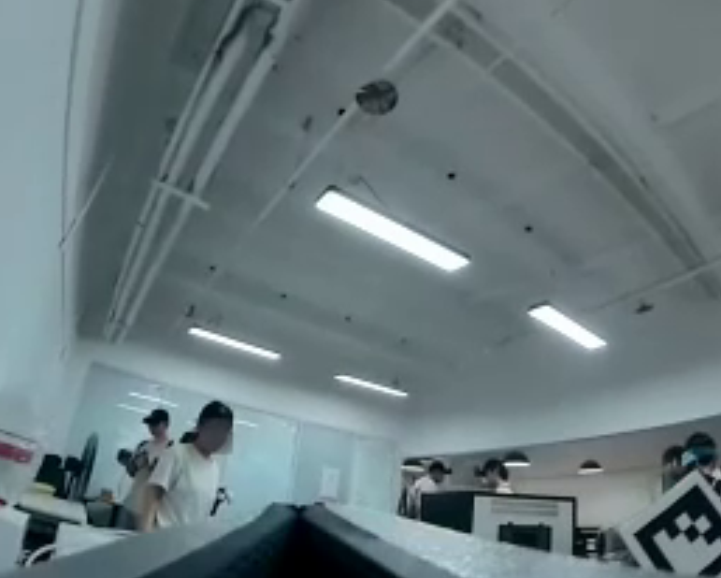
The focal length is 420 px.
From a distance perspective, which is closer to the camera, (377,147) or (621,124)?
(621,124)

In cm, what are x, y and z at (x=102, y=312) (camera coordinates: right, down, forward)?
(-332.1, 30.0, 483.2)

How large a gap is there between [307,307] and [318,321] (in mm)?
285

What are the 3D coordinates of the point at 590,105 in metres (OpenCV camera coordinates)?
(1.535, -1.200, 2.562)

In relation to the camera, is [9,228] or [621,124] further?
[621,124]

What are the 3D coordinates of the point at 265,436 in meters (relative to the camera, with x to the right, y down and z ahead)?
(-1.215, 1.934, 5.224)

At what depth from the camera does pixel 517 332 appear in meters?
5.794

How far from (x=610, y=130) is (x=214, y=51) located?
8.546 feet

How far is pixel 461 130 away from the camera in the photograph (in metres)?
3.056

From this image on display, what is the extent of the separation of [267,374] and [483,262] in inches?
122.73

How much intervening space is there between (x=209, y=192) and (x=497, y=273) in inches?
126.18

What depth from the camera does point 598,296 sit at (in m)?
4.788

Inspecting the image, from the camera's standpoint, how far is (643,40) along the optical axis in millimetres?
2131

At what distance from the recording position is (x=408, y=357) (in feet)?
20.982

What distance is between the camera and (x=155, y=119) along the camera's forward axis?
293.1cm

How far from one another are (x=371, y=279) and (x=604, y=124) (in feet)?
9.938

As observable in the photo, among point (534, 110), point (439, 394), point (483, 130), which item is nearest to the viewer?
point (534, 110)

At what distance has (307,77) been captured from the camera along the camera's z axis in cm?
275.2

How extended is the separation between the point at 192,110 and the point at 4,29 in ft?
4.632

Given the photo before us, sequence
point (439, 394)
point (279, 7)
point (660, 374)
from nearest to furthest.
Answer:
1. point (279, 7)
2. point (660, 374)
3. point (439, 394)

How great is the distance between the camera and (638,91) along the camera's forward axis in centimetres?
243.1

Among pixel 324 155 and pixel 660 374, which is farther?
pixel 660 374

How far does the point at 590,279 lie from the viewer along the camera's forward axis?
4532mm
